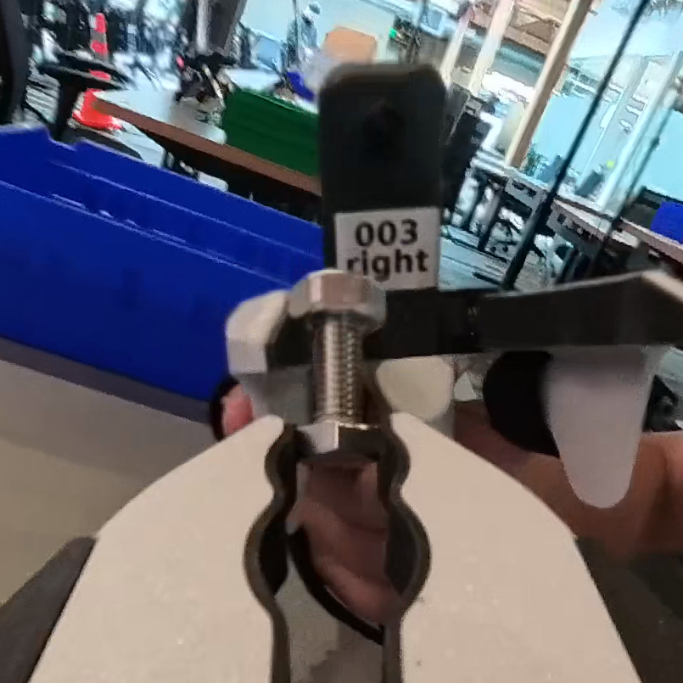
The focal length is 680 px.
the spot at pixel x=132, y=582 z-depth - 8 cm
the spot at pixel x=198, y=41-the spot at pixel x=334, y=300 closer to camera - the spot at pixel x=334, y=300
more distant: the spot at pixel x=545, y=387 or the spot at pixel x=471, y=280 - the spot at pixel x=471, y=280
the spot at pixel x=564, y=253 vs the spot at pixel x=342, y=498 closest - the spot at pixel x=342, y=498
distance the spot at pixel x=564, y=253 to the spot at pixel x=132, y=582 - 490 cm
